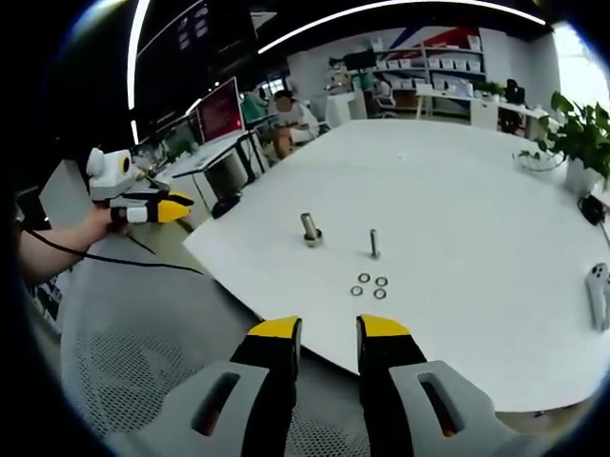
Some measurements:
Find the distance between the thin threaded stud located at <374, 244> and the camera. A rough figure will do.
approximately 31 cm
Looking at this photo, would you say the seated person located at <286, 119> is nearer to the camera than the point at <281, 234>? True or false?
false
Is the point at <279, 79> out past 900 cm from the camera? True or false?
false
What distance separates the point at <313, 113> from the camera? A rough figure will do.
approximately 246 cm
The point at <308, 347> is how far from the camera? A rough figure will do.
approximately 24 cm
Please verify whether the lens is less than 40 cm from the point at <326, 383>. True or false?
true
